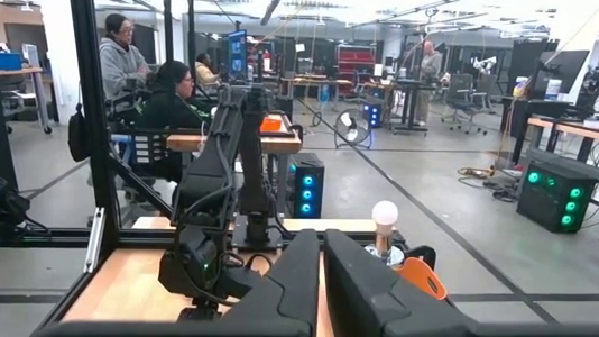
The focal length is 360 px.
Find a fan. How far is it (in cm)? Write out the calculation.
Position in the image: (351, 125)
Edge pixels: (348, 109), (353, 145)
Apparent span = sqrt((353 - 348)^2 + (145 - 109)^2) = 36 px
Real span: about 54.6 cm
Distance from the camera = focal length * real span / apparent span = 360 * 54.6 / 36 = 546.0 cm
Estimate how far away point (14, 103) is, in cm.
523.0
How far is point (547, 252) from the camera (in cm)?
281.5
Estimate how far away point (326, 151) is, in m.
5.325
